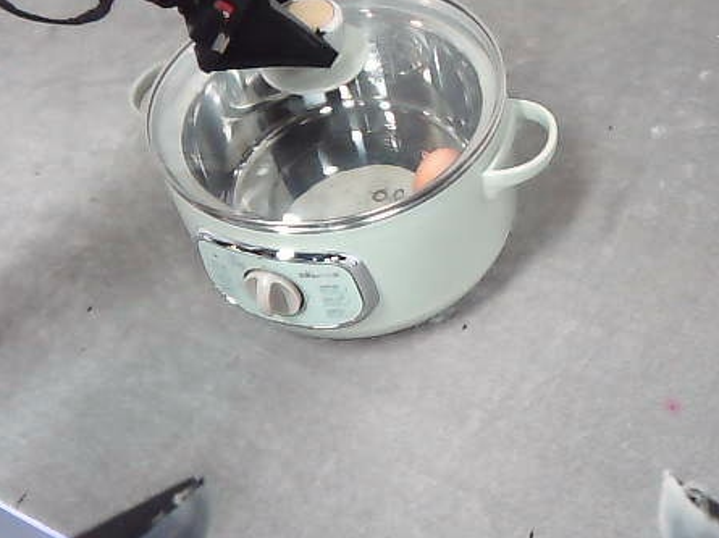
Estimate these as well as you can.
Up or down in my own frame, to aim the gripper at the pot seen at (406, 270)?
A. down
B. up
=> A
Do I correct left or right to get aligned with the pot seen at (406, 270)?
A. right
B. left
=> B
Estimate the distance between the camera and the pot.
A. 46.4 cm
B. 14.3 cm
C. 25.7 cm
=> A
